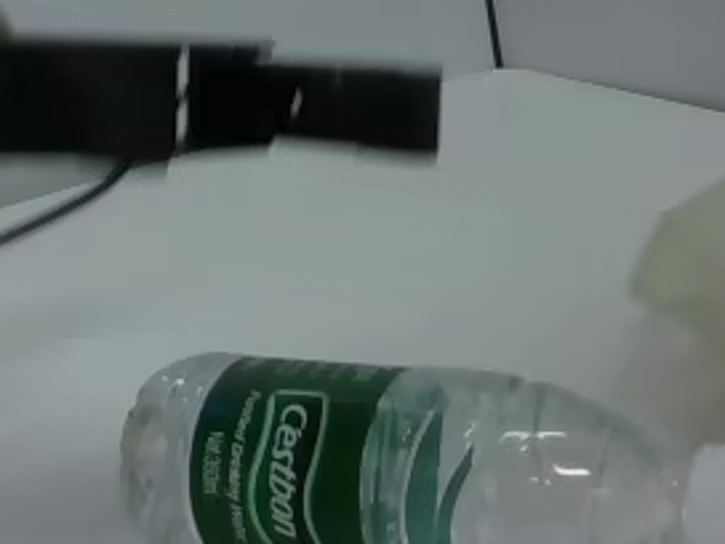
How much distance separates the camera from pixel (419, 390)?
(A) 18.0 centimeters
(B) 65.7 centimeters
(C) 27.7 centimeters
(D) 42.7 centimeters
D
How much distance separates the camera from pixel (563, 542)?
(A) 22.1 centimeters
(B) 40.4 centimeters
B
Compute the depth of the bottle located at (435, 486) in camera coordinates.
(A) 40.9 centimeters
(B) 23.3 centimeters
A
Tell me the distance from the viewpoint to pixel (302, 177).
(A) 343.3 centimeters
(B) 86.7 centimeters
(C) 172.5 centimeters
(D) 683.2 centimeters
B
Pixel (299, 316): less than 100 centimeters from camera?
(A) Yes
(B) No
A
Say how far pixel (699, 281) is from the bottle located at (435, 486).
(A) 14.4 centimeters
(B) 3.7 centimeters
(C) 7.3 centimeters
A
